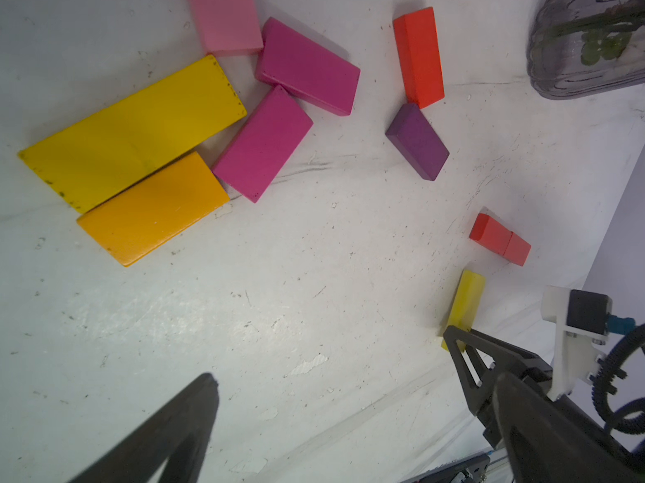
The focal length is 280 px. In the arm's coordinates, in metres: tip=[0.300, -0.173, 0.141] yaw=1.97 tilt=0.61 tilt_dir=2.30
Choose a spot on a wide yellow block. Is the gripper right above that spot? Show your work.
Wide yellow block: at (132, 129)
Where the gripper would land: (262, 267)
Offset right in the image: about -0.055 m
Offset up in the image: about 0.083 m
Image right, in the arm's axes = (cos(yaw), sin(yaw)) = (cos(1.97), sin(1.97)) = (-0.389, 0.921)
Image up, in the arm's axes = (-sin(yaw), cos(yaw)) = (-0.921, -0.389)
Move = offset right * image right + offset up * image up = -0.055 * (-0.389, 0.921) + 0.083 * (-0.921, -0.389) = (-0.055, -0.083) m
Target = tip + move = (0.300, -0.173) + (-0.055, -0.083) = (0.245, -0.256) m
Length of the move = sqrt((-0.055)^2 + (-0.083)^2) = 0.100 m
Lined up (within 0.02 m)? 0.100 >= 0.02, so no
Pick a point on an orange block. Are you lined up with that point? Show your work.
Orange block: at (153, 207)
Where the gripper would land: (262, 267)
Offset right in the image: about -0.052 m
Offset up in the image: about 0.048 m
Image right, in the arm's axes = (cos(yaw), sin(yaw)) = (cos(1.97), sin(1.97)) = (-0.389, 0.921)
Image up, in the arm's axes = (-sin(yaw), cos(yaw)) = (-0.921, -0.389)
Move = offset right * image right + offset up * image up = -0.052 * (-0.389, 0.921) + 0.048 * (-0.921, -0.389) = (-0.024, -0.067) m
Target = tip + move = (0.300, -0.173) + (-0.024, -0.067) = (0.276, -0.240) m
Length of the move = sqrt((-0.024)^2 + (-0.067)^2) = 0.071 m
Lined up (within 0.02 m)? 0.071 >= 0.02, so no
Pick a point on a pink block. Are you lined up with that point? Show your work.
Pink block: at (226, 18)
Where the gripper would land: (262, 267)
Offset right in the image: about -0.008 m
Offset up in the image: about 0.132 m
Image right, in the arm's axes = (cos(yaw), sin(yaw)) = (cos(1.97), sin(1.97)) = (-0.389, 0.921)
Image up, in the arm's axes = (-sin(yaw), cos(yaw)) = (-0.921, -0.389)
Move = offset right * image right + offset up * image up = -0.008 * (-0.389, 0.921) + 0.132 * (-0.921, -0.389) = (-0.118, -0.059) m
Target = tip + move = (0.300, -0.173) + (-0.118, -0.059) = (0.182, -0.232) m
Length of the move = sqrt((-0.118)^2 + (-0.059)^2) = 0.132 m
Lined up (within 0.02 m)? 0.132 >= 0.02, so no
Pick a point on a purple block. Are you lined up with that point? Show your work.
Purple block: at (417, 140)
Where the gripper would land: (262, 267)
Offset right in the image: about 0.123 m
Offset up in the image: about 0.078 m
Image right, in the arm's axes = (cos(yaw), sin(yaw)) = (cos(1.97), sin(1.97)) = (-0.389, 0.921)
Image up, in the arm's axes = (-sin(yaw), cos(yaw)) = (-0.921, -0.389)
Move = offset right * image right + offset up * image up = 0.123 * (-0.389, 0.921) + 0.078 * (-0.921, -0.389) = (-0.120, 0.083) m
Target = tip + move = (0.300, -0.173) + (-0.120, 0.083) = (0.180, -0.090) m
Length of the move = sqrt((-0.120)^2 + 0.083^2) = 0.146 m
Lined up (within 0.02 m)? 0.146 >= 0.02, so no
